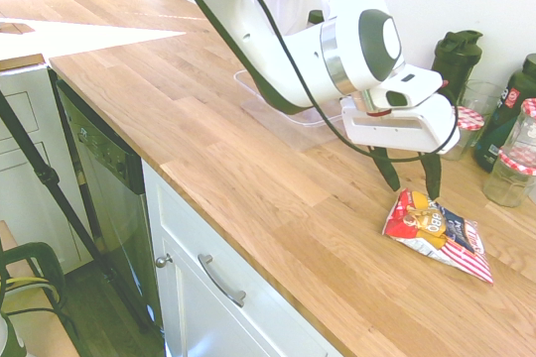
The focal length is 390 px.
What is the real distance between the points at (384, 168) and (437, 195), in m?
0.097
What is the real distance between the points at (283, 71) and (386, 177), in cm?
29.6
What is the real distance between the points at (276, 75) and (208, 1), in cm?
12.9
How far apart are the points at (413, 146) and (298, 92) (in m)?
0.197
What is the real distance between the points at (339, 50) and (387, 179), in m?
0.304
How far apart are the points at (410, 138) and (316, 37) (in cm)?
20.8
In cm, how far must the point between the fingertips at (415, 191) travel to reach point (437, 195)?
4.9
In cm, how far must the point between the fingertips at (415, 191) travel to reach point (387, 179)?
5.0
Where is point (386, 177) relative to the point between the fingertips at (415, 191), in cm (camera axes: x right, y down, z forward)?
-4.1, -2.4, 2.4
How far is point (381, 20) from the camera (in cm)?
43.9
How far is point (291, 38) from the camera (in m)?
0.489
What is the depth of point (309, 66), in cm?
46.0
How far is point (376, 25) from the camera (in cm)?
43.2
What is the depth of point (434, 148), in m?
0.527
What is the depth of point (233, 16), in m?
0.399
